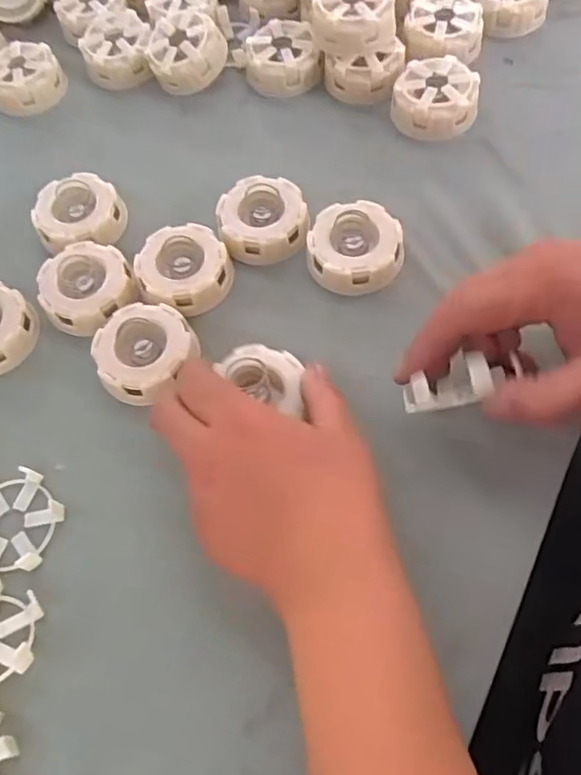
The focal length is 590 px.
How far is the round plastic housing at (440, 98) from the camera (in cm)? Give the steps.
Opposite edges: (391, 98), (478, 98)
True size ~ 6.4 cm
Size in pixels = 478 - 391 = 87 px
Depth = focal length * true size / size in pixels = 590 * 6.4 / 87 = 43.4 cm
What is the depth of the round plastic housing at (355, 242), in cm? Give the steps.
Opposite edges: (306, 248), (404, 248)
True size ~ 6.3 cm
Size in pixels = 404 - 306 = 98 px
Depth = focal length * true size / size in pixels = 590 * 6.3 / 98 = 37.9 cm
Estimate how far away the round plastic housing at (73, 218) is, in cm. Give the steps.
Opposite edges: (30, 213), (128, 213)
True size ~ 6.8 cm
Size in pixels = 128 - 30 = 98 px
Depth = focal length * true size / size in pixels = 590 * 6.8 / 98 = 40.9 cm
